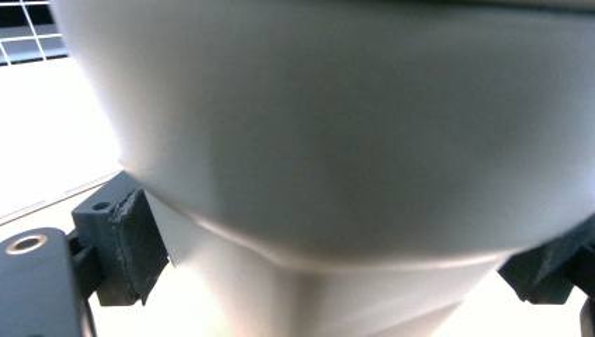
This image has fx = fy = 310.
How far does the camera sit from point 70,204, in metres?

0.182 m

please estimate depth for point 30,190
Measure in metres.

0.170 m

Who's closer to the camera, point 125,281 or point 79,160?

point 125,281

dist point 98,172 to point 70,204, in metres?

0.024 m

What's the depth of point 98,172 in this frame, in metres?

0.189 m

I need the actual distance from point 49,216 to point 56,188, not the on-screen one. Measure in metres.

0.016 m

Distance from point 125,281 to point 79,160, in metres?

0.162 m

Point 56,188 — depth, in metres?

0.175 m

